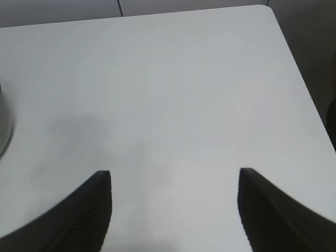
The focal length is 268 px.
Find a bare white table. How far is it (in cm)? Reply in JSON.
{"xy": [168, 90], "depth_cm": 46.5}
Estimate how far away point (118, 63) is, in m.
0.514
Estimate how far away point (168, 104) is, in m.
0.446
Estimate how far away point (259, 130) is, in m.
0.404
